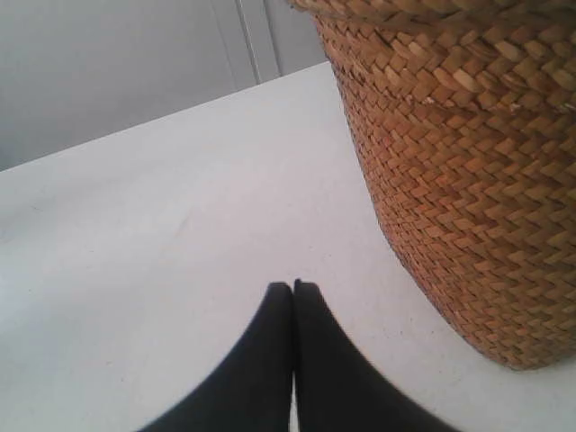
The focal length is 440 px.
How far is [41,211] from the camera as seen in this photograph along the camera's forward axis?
52.3 centimetres

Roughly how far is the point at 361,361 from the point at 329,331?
0.011m

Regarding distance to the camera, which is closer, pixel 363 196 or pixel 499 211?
pixel 499 211

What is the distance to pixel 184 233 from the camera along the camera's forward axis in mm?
423

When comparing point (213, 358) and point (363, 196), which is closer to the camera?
point (213, 358)

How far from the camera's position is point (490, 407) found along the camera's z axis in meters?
0.231

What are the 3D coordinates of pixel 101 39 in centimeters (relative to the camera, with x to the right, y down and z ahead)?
(-29.9, -25.4, 72.3)

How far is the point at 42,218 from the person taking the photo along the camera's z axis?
0.510 m

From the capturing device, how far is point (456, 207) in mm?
185

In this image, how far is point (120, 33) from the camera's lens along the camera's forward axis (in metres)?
0.726

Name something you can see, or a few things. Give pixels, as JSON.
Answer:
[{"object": "straw basket", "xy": [458, 171]}]

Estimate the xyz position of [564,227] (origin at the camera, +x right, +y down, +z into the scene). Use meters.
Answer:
(0.101, 0.011, 0.163)

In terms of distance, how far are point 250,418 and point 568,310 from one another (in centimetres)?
18.4

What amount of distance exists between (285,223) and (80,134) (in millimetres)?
545

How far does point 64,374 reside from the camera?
30.9cm

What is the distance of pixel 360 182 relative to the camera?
43.6cm

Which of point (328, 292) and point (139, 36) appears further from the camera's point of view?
point (139, 36)

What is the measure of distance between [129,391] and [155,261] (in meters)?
0.130
